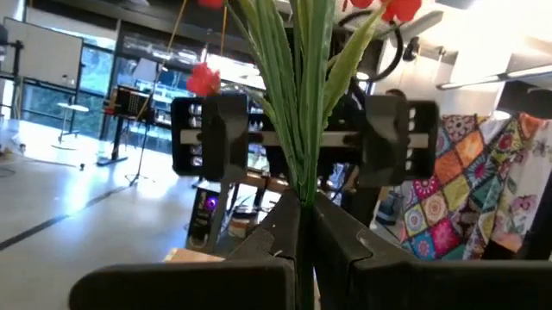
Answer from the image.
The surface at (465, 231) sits two hundred sixty-four centimetres from the camera.
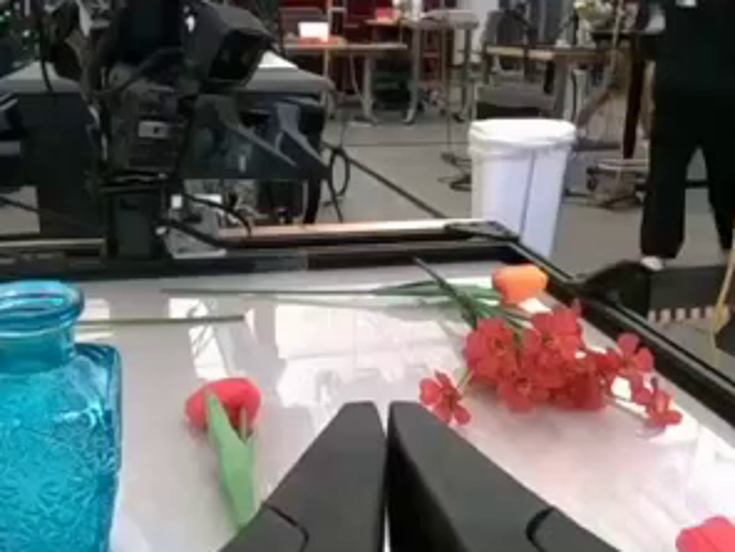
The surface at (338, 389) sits fifty-four centimetres from the camera.
